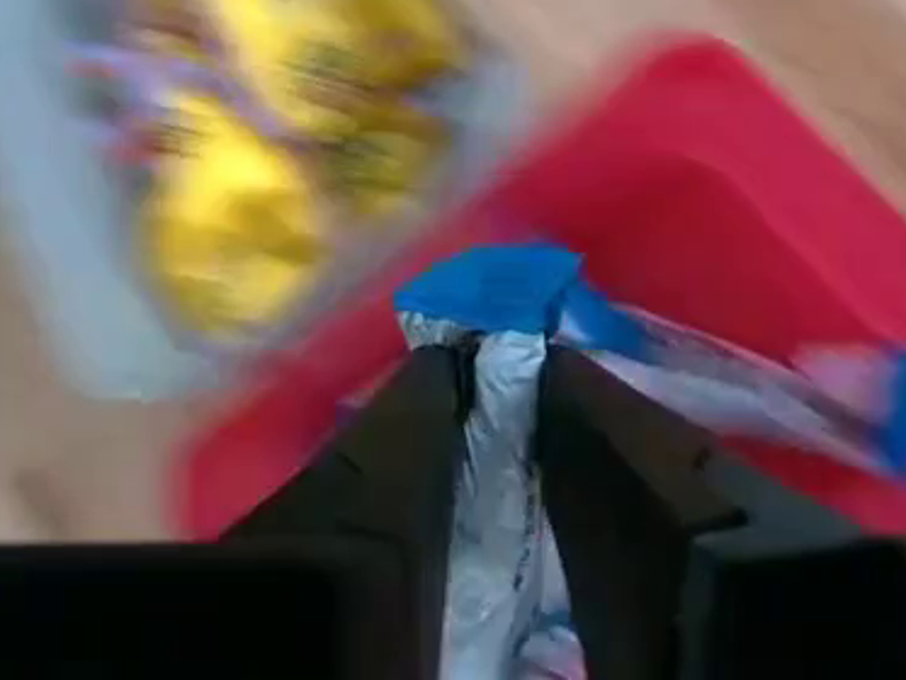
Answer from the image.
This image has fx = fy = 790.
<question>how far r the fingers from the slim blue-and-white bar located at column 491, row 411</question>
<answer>0.9 cm</answer>
